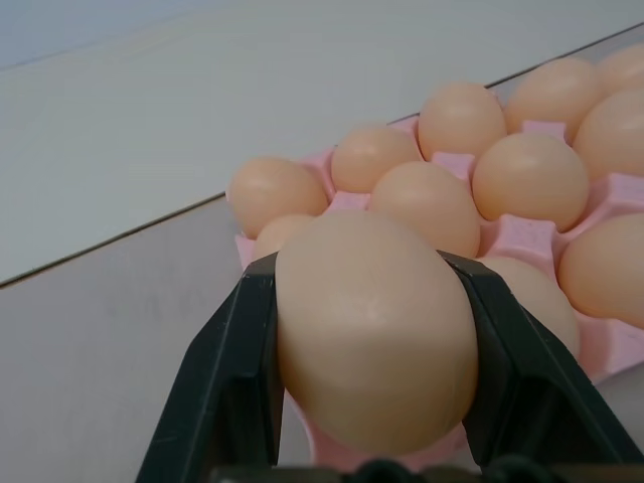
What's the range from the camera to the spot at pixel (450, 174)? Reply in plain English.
Roughly 5.6 inches.
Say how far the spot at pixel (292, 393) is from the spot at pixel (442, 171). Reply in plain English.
Looks like 3.9 inches.
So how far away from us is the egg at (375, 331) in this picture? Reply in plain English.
Somewhere near 2.6 inches.
